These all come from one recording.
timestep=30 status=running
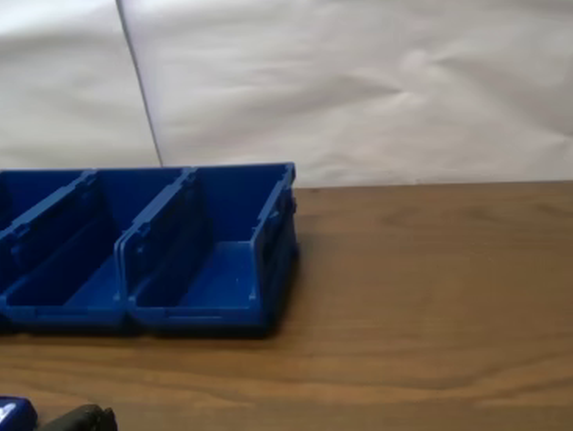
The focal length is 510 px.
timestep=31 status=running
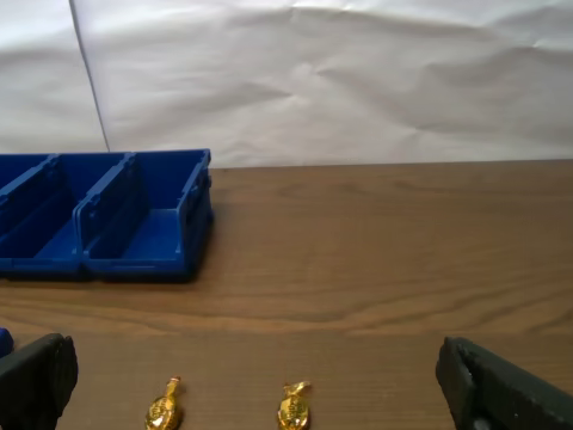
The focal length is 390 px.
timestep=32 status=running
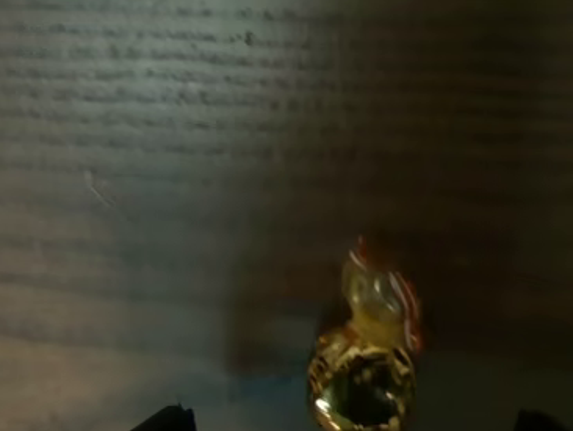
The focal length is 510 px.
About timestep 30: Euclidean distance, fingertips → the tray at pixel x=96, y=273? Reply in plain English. Straight-line range from the fingertips to the tray at pixel x=96, y=273: 44.3 centimetres.
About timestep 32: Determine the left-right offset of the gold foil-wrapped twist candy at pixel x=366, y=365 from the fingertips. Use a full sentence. The left/right gap between the gripper fingers and the gold foil-wrapped twist candy at pixel x=366, y=365 measures 0.1 centimetres to the right.
